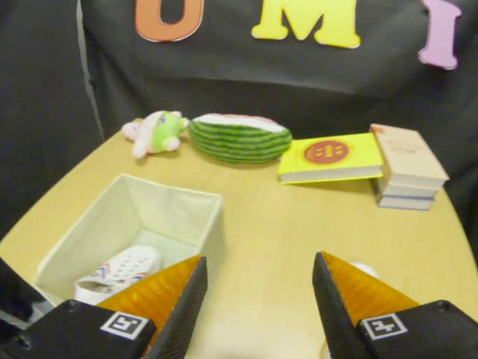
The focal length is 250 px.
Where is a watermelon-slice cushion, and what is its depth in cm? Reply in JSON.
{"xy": [239, 139], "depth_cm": 63.6}
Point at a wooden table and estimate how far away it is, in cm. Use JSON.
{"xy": [301, 242], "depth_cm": 48.6}
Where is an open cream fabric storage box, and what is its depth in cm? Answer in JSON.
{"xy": [193, 198], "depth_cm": 36.1}
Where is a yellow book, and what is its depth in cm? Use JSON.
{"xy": [330, 158], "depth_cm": 63.3}
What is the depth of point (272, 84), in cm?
79.3
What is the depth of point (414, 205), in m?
0.558
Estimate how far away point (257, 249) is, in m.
0.465
